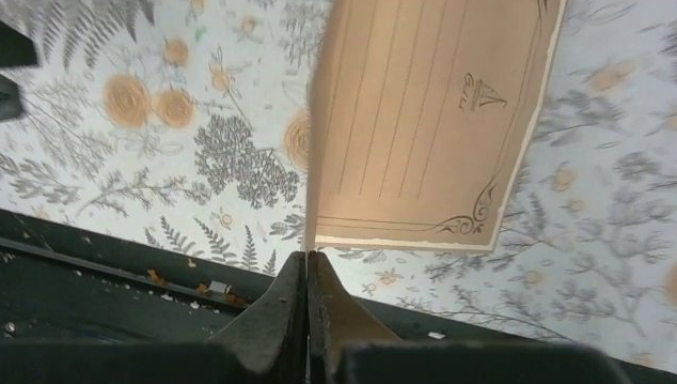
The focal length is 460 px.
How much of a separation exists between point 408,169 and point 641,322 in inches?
7.16

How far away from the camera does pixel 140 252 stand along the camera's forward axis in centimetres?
37.9

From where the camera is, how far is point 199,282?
0.38 m

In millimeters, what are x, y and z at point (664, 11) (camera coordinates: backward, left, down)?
(-264, -177, -98)

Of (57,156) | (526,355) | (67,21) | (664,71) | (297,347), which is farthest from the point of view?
(57,156)

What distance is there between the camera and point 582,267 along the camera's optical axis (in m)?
0.31

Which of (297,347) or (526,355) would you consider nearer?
(526,355)

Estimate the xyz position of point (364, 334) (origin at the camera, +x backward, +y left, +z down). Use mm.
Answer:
(-81, -4, 25)

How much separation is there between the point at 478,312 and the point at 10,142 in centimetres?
39.9

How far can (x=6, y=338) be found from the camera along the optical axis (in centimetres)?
42.4

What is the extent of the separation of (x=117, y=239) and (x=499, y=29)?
327 mm

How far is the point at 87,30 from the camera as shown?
1.090 ft

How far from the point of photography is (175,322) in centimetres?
38.4

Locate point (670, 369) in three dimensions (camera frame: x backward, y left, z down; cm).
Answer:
(-31.3, -21.9, 11.7)

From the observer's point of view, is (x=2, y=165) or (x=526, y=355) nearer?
(x=526, y=355)

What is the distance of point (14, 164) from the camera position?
37.6 centimetres

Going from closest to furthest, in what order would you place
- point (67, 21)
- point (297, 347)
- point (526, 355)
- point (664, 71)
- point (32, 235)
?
point (526, 355)
point (297, 347)
point (664, 71)
point (67, 21)
point (32, 235)

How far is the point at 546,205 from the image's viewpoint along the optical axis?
0.989 feet

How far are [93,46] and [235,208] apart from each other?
160 mm

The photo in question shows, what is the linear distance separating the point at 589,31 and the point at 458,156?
0.10 meters

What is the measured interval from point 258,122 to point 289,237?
0.09 meters

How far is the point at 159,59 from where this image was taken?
327 millimetres

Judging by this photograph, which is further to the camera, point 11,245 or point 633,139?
point 11,245
